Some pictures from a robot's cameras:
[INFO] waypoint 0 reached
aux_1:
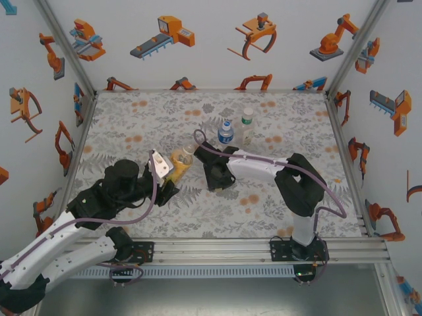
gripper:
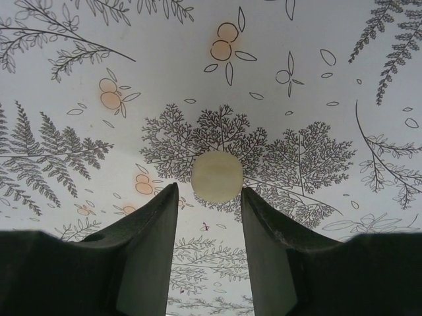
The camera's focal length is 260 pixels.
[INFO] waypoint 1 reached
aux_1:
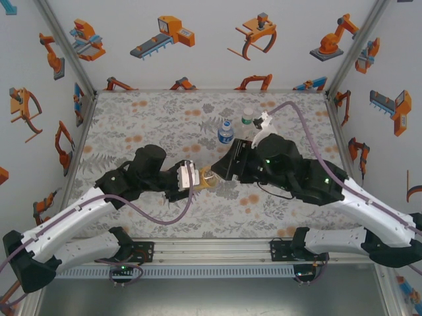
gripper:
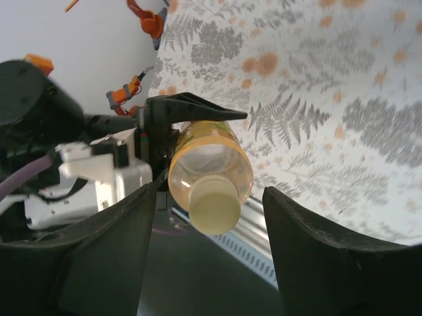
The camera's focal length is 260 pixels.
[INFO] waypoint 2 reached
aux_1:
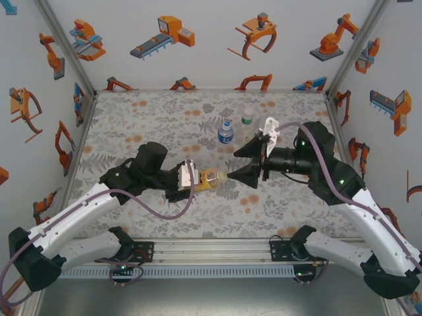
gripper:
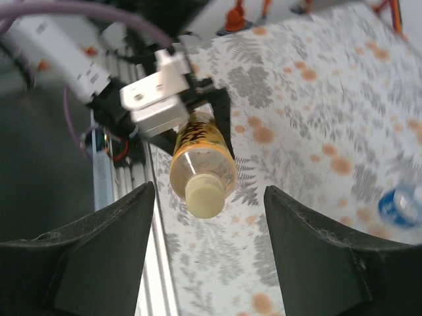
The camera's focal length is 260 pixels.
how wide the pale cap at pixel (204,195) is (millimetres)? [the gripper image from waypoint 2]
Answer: 32
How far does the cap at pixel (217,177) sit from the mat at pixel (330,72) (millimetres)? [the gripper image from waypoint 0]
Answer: 75
